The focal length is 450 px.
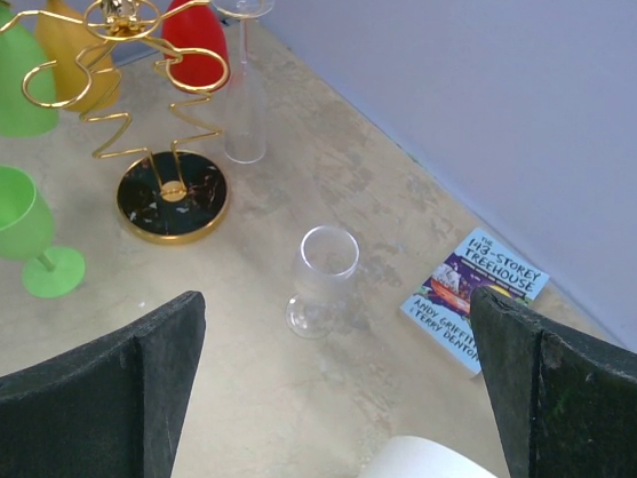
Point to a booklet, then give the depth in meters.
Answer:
(447, 294), 0.619 meters

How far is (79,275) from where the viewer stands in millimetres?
593

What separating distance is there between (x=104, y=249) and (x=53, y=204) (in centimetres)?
10.9

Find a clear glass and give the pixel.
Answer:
(325, 275)

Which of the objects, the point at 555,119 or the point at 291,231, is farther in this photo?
the point at 291,231

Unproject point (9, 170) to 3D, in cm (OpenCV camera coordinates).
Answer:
(-32.1, -7.1, 47.7)

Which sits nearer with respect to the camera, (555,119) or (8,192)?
(8,192)

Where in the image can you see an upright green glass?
(10, 223)

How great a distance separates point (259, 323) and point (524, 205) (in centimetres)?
42.0

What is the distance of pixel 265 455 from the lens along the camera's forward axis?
510 mm

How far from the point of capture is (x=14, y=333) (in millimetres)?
549

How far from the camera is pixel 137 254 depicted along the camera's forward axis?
0.619 metres

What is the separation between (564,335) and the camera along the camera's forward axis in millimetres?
95

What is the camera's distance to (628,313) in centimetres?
60.9

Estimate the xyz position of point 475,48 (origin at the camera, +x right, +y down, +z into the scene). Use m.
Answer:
(0.208, -0.253, 0.587)

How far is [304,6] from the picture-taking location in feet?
2.597

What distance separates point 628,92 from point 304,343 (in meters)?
0.476

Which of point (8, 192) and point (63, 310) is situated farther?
point (63, 310)

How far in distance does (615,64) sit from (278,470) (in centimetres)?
58.2

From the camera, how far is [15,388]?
76 millimetres
